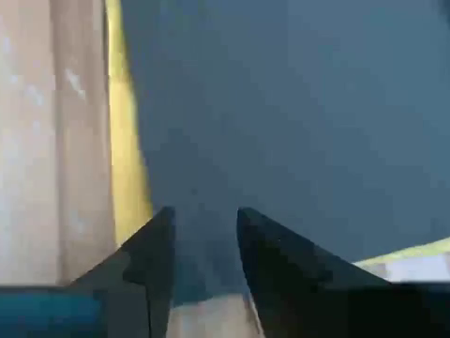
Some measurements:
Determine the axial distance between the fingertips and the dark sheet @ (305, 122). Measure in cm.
Estimated 5.8 centimeters.

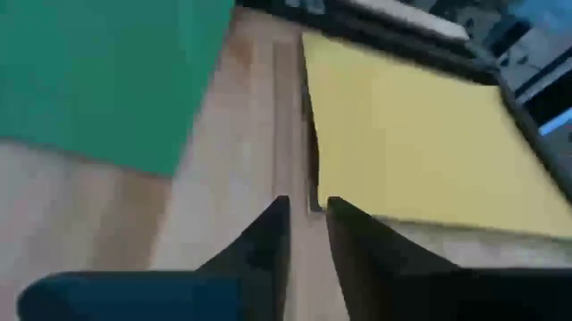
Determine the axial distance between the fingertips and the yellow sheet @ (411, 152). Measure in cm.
Estimated 17.4 centimeters.

